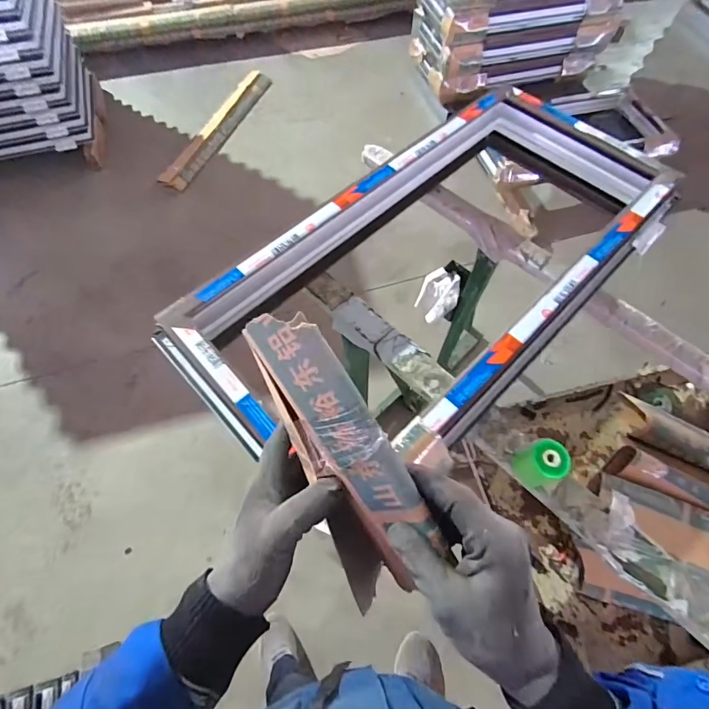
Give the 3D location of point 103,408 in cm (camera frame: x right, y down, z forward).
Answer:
(-99.5, 20.8, 165.4)

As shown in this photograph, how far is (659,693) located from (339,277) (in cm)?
168.7

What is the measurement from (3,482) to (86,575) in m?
0.544

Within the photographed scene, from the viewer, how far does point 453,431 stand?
2.035ft

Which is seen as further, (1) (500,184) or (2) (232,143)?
(2) (232,143)

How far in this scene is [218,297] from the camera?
703 mm

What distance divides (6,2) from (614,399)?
106.45 inches

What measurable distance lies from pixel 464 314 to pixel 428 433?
642 mm

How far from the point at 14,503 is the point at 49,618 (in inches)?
17.46

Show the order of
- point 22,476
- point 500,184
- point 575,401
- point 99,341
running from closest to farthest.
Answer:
point 575,401, point 22,476, point 99,341, point 500,184

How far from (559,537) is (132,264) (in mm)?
2081

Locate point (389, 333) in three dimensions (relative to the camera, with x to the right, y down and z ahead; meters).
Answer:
(0.070, -0.044, 0.813)

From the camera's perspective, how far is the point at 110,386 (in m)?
1.748

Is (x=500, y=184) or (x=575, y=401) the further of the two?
(x=500, y=184)

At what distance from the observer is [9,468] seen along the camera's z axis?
62.84 inches

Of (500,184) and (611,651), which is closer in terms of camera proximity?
(611,651)

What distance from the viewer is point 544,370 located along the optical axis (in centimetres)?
167.6

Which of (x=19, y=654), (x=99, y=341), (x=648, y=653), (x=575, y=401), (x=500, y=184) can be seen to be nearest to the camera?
(x=648, y=653)

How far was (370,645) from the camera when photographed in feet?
3.991

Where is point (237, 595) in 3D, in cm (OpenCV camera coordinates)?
(-8.7, 17.9, 31.5)

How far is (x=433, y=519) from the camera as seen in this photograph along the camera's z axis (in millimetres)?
317

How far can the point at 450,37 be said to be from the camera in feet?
7.071

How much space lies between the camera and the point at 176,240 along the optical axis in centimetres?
217.2
